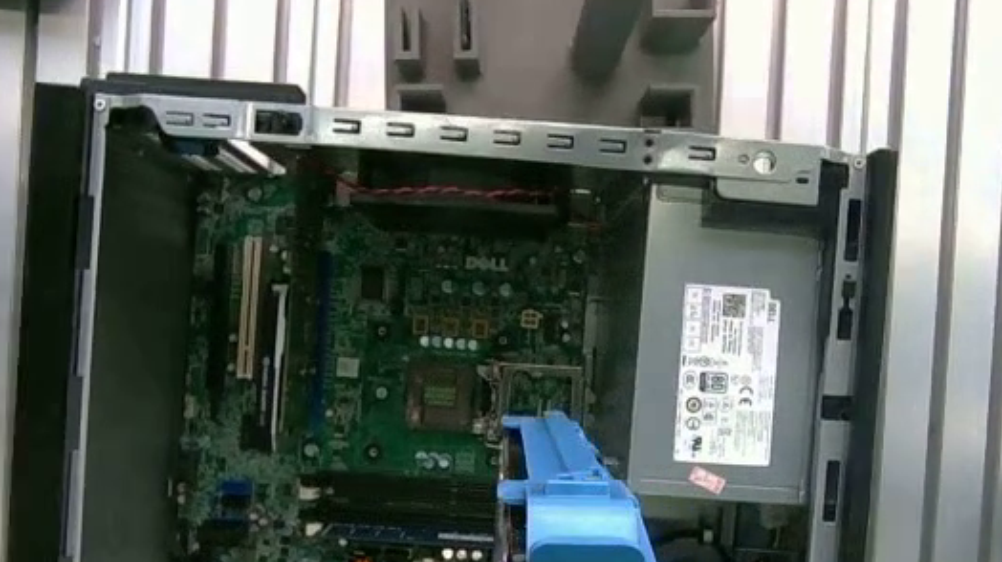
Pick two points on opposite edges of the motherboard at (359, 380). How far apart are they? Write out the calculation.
Actual size ≈ 24.6 cm
Edges: (188, 367), (588, 399)
Size in pixels = √((588 − 188)² + (399 − 367)²) = 401 px
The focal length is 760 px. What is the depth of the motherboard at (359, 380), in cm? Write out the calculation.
Depth = focal length × actual size / size in pixels = 760 × 24.6 / 401 = 46.6 cm
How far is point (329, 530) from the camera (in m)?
0.452
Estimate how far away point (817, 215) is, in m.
0.324
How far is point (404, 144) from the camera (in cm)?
31.1
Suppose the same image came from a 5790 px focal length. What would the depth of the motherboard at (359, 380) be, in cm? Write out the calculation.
Depth = focal length × actual size / size in pixels = 5790 × 24.6 / 401 = 355.2 cm
